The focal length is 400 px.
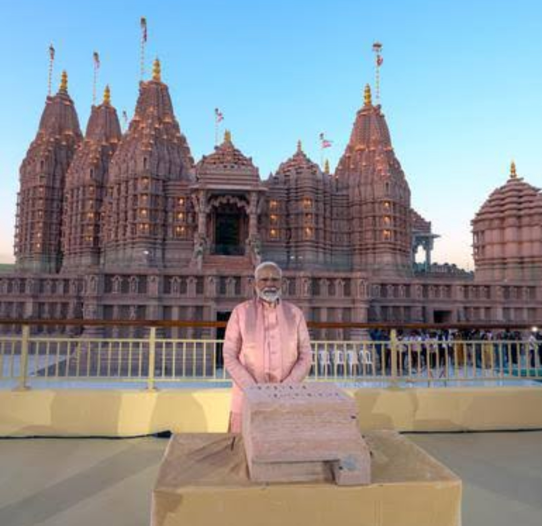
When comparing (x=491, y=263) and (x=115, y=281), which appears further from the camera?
(x=491, y=263)

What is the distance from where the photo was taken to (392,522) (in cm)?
190

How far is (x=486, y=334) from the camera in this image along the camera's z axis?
1869 centimetres

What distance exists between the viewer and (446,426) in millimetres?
5559

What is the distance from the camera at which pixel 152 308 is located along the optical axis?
2105 centimetres

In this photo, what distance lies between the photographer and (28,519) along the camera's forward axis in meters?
3.11

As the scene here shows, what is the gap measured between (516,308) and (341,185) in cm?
1725

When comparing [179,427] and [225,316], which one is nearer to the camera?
[179,427]

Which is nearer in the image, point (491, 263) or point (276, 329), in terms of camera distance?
point (276, 329)

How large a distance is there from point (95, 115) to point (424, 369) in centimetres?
3732

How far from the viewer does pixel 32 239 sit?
37562 millimetres

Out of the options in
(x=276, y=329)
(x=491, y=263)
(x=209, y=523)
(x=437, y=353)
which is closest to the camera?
(x=209, y=523)

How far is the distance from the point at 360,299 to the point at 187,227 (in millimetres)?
16354

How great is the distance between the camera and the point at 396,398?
5.57 meters

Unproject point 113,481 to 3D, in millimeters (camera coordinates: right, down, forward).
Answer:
(-1508, 2085, 3822)

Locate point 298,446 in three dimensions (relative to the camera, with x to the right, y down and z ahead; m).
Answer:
(0.13, 0.85, 1.85)

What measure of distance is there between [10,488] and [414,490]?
12.0 feet

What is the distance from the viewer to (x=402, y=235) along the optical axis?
34.8 metres

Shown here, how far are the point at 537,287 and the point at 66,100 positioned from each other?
45338 mm

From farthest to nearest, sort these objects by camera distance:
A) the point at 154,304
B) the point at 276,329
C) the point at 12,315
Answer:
1. the point at 12,315
2. the point at 154,304
3. the point at 276,329

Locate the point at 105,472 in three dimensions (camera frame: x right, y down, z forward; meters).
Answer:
(-1.67, 2.12, 4.04)

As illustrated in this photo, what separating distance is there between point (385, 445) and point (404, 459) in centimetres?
22

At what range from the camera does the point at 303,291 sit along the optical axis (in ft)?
73.1
